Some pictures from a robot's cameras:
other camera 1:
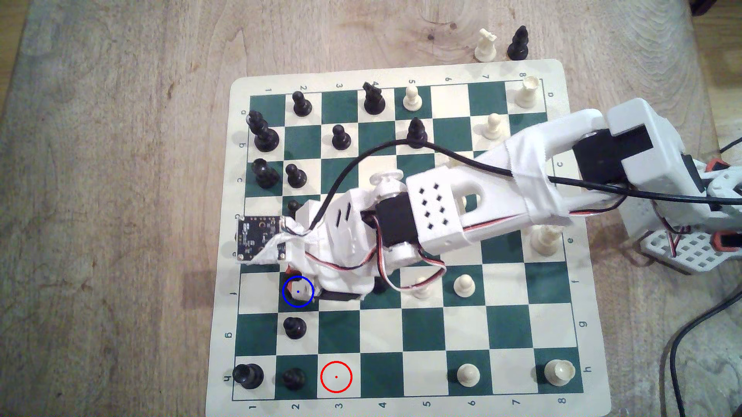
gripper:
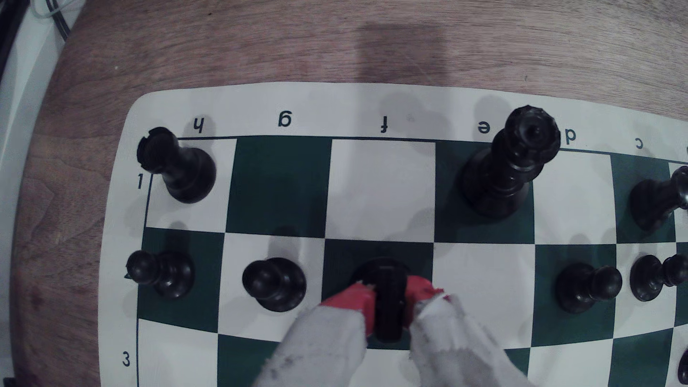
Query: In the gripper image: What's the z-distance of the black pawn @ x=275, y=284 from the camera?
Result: around 12.3 centimetres
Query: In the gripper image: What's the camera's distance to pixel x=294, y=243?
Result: around 15.3 centimetres
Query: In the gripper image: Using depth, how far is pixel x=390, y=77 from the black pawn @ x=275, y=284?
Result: around 9.2 centimetres
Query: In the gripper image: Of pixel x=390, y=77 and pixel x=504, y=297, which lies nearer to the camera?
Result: pixel x=504, y=297
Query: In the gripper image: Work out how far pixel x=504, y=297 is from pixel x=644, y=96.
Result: around 11.8 centimetres
